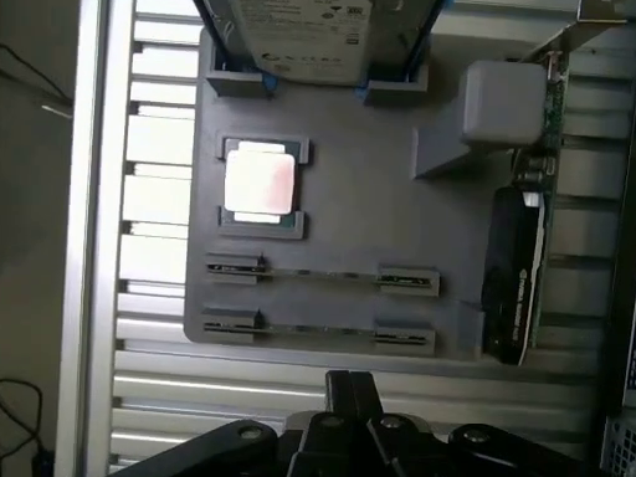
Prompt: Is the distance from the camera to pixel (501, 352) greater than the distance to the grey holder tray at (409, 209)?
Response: No.

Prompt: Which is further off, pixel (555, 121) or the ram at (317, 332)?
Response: The ram at (317, 332).

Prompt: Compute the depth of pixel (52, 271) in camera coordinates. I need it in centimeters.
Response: 116.8 centimeters.

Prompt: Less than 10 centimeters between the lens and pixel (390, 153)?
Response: No.

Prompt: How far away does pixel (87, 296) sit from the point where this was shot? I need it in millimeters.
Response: 332 millimeters.

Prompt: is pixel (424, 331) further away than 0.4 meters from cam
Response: No.

